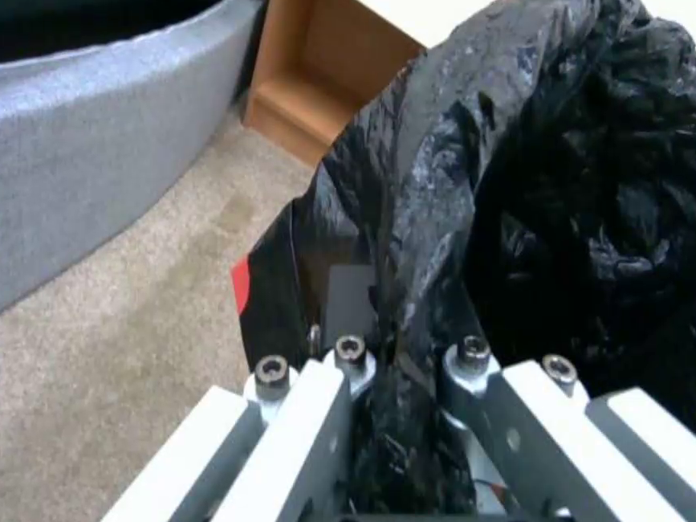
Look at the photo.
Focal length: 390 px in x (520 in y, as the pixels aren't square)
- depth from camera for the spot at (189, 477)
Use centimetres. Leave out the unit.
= 6.9
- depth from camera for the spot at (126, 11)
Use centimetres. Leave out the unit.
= 42.2
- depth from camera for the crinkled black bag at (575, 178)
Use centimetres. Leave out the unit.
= 19.2
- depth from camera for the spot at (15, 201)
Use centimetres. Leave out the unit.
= 34.9
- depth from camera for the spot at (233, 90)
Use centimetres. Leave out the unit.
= 78.4
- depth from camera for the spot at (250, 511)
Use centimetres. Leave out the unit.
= 6.3
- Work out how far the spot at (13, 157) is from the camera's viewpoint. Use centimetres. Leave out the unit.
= 32.7
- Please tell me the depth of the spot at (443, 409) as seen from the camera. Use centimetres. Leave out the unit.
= 9.8
